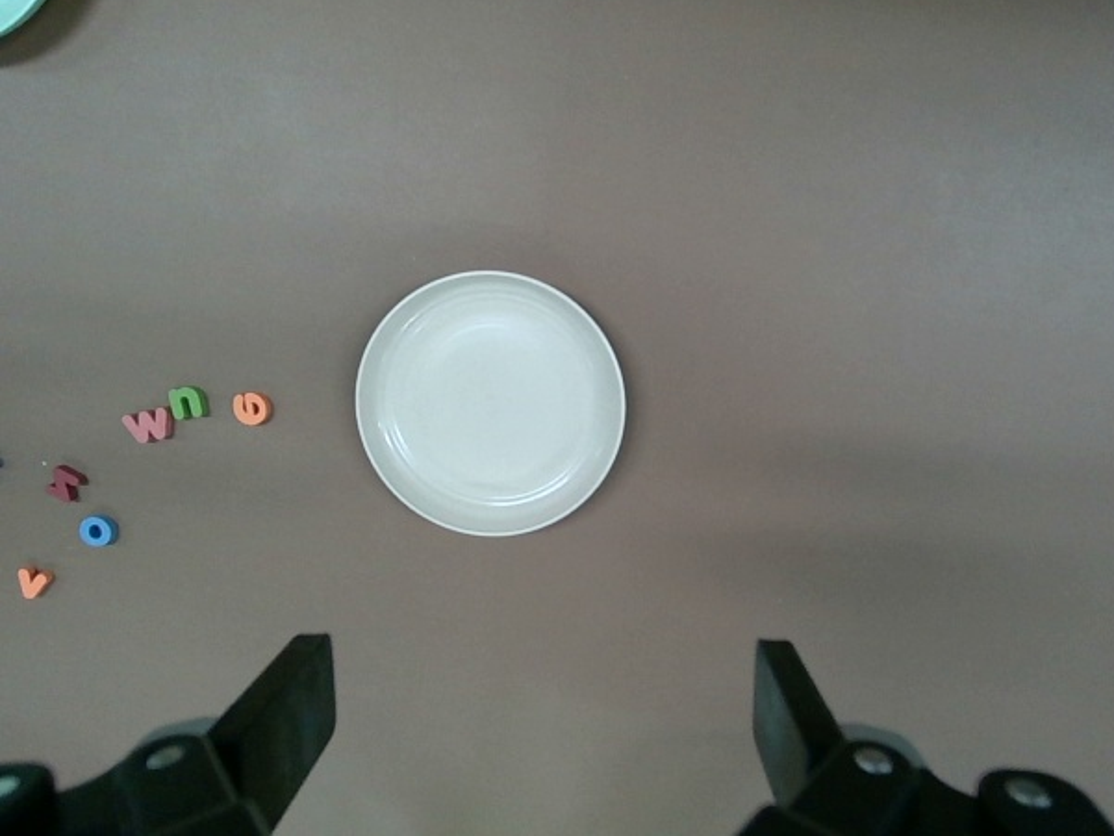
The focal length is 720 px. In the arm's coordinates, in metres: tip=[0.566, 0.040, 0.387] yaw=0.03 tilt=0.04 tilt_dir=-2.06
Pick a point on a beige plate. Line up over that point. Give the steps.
Beige plate: at (492, 405)
Spot straight below the gripper: (589, 396)
Gap right in the picture: about -0.074 m
Gap up in the picture: about -0.007 m
Picture right, in the arm's axes = (cos(yaw), sin(yaw)) = (cos(0.03), sin(0.03)) = (1.000, 0.030)
Picture up, in the arm's axes = (-sin(yaw), cos(yaw)) = (-0.030, 1.000)
Move = gap right * picture right + gap up * picture up = -0.074 * (1.000, 0.030) + (-0.007) * (-0.030, 1.000) = (-0.074, -0.009) m
New position = tip + move = (0.566, 0.040) + (-0.074, -0.009) = (0.492, 0.031) m
Distance to move = sqrt((-0.074)^2 + (-0.009)^2) = 0.075 m
Lined up before the move (within 0.02 m)? 0.075 >= 0.02, so no
